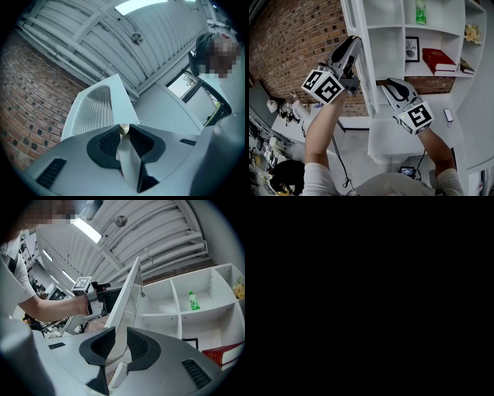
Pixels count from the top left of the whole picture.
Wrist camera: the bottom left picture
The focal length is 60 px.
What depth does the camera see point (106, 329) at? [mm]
92 mm.
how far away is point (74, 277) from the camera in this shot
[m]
2.460 m.
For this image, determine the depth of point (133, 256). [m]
1.218 m.
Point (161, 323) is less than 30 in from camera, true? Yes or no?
Yes.
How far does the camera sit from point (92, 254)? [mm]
1427 mm.
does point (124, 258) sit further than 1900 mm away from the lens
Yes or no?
No.
